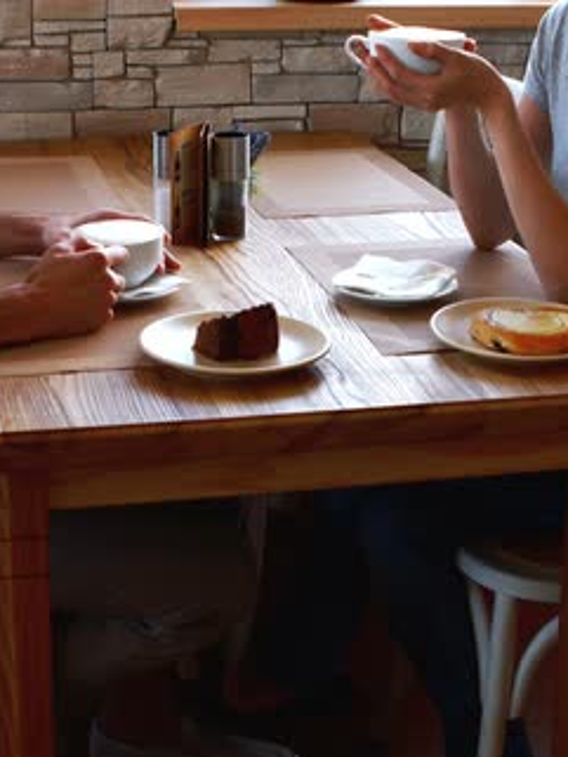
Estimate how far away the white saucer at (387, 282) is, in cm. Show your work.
Edges: (333, 276), (458, 286)
True size ≈ 14.4 cm
Size in pixels = √((458 - 333)² + (286 - 276)²) = 125 px
Focal length ≈ 1540 px
Distance = focal length · true size / size in pixels = 1540 · 14.4 / 125 = 177.4 cm
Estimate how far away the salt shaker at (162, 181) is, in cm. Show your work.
Edges: (163, 128), (164, 228)
True size ≈ 12.9 cm
Size in pixels = √((164 - 163)² + (228 - 128)²) = 100 px
Distance = focal length · true size / size in pixels = 1540 · 12.9 / 100 = 198.7 cm
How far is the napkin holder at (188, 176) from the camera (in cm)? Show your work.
Edges: (189, 124), (187, 246)
True size ≈ 15.6 cm
Size in pixels = √((189 - 187)² + (246 - 124)²) = 122 px
Distance = focal length · true size / size in pixels = 1540 · 15.6 / 122 = 196.9 cm
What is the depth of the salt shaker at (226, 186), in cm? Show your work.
Edges: (229, 130), (229, 241)
True size ≈ 14.5 cm
Size in pixels = 241 - 130 = 111 px
Distance = focal length · true size / size in pixels = 1540 · 14.5 / 111 = 201.2 cm
